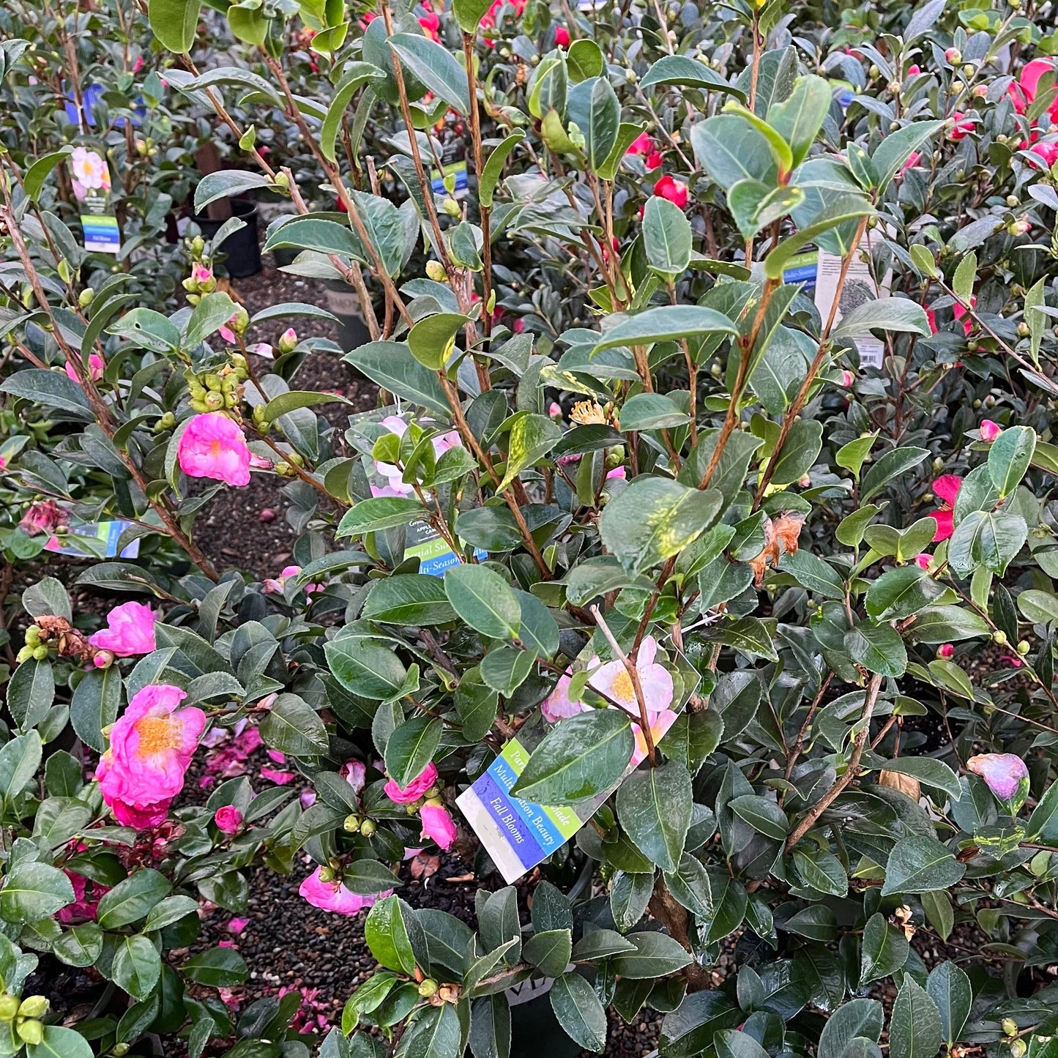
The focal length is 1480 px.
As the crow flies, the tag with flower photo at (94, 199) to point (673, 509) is 41.3in.
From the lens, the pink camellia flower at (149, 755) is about 36.0in away.
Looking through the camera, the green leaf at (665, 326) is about 28.1in away.
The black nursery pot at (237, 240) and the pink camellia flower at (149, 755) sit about 61.6in from each other.
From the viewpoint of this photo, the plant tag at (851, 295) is 49.7in away.
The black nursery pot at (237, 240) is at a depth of 92.3in.
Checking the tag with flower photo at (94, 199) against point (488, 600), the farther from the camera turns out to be the tag with flower photo at (94, 199).
